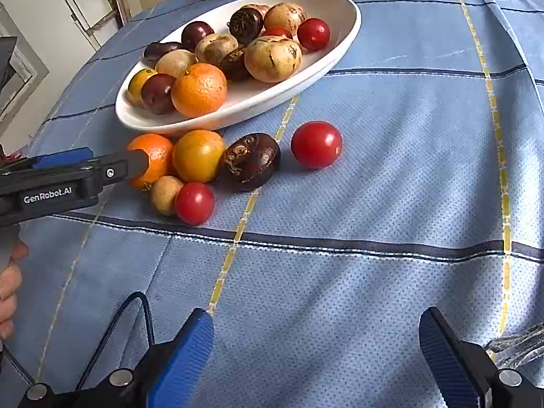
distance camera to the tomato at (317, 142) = 19.1 cm.
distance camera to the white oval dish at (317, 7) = 30.1 cm.
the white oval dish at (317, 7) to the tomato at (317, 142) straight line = 22.2 cm.
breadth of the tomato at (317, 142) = 3.2 cm.
